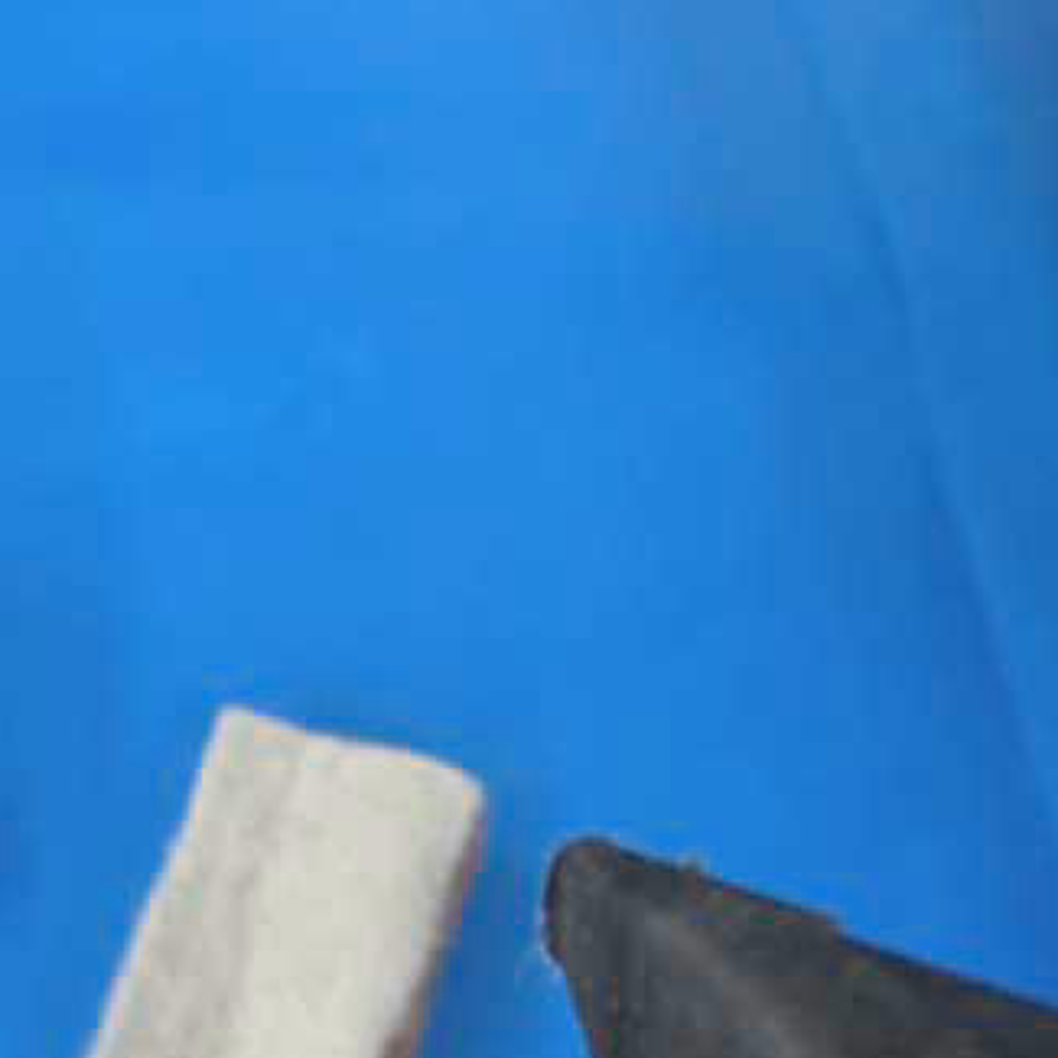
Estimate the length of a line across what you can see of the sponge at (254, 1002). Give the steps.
True size ≈ 5.7 cm
Endpoints: (121, 963), (414, 1050)
Apparent size = √((414 - 121)² + (1050 - 963)²) = 306 px
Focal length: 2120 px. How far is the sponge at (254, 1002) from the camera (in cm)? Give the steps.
Distance = focal length × true size / apparent size = 2120 × 5.7 / 306 = 39.5 cm
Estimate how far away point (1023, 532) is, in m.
0.481
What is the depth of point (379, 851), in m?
0.413
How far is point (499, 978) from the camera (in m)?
0.424
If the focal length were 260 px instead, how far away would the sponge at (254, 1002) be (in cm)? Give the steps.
Distance = focal length × true size / apparent size = 260 × 5.7 / 306 = 4.8 cm
